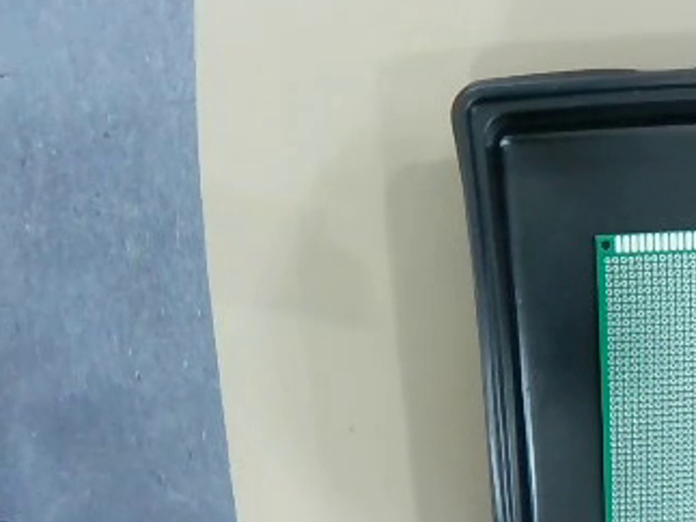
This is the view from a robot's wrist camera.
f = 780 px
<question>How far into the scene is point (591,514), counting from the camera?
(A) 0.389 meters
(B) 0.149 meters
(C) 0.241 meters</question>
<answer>C</answer>
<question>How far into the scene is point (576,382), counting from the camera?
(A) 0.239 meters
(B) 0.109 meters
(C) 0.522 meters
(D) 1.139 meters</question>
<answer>A</answer>
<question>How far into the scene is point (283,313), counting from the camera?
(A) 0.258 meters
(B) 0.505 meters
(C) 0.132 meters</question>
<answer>A</answer>
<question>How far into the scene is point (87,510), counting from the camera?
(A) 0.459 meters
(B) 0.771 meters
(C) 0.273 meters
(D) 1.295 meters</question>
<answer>D</answer>
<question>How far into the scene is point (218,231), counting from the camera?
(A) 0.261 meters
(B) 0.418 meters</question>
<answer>A</answer>
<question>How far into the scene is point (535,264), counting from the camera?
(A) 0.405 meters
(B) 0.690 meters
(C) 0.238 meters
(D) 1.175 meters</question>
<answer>C</answer>
